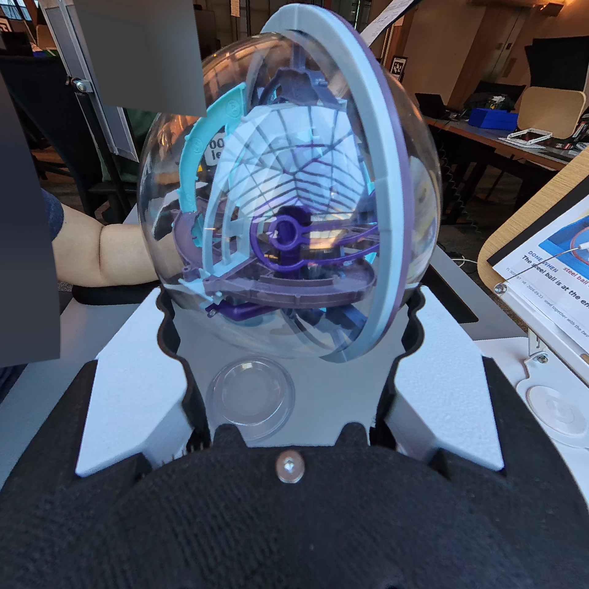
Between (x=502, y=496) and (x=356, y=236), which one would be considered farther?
(x=356, y=236)

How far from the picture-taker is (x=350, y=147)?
0.273 feet

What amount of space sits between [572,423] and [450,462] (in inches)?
16.56

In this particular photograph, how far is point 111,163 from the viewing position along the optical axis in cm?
72.4

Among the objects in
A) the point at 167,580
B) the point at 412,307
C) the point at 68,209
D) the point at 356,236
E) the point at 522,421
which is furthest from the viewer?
the point at 68,209

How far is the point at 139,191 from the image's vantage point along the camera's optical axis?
0.372 feet

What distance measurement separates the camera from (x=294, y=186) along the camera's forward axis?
0.089 metres

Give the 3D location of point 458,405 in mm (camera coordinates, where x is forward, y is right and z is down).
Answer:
(65, 43, 29)

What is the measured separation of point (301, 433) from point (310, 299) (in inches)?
10.09

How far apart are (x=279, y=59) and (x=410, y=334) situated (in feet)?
0.376

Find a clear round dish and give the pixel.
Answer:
(250,395)

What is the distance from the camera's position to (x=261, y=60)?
3.61 inches

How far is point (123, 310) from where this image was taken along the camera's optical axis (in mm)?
406

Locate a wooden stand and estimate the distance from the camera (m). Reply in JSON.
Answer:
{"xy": [523, 222], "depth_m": 0.295}

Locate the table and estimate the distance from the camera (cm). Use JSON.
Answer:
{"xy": [338, 392], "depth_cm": 33.0}

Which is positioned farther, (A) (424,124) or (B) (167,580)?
(A) (424,124)

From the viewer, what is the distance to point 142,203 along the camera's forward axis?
0.368 ft

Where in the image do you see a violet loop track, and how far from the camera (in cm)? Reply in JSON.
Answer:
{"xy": [286, 232], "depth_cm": 9.2}

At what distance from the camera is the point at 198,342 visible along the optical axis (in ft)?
1.219

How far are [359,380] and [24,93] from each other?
1494 mm

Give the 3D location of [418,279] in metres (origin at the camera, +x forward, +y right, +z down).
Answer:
(0.112, 0.056, -0.007)
